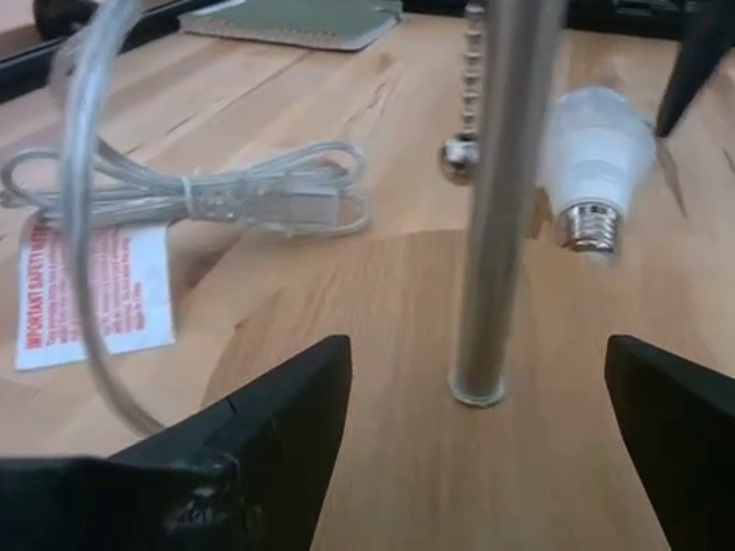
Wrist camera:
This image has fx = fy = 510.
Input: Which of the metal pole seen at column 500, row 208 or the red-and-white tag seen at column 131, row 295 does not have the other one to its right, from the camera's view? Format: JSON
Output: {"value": "the metal pole"}
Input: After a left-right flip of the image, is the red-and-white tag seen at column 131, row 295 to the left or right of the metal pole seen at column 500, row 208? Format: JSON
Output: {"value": "right"}
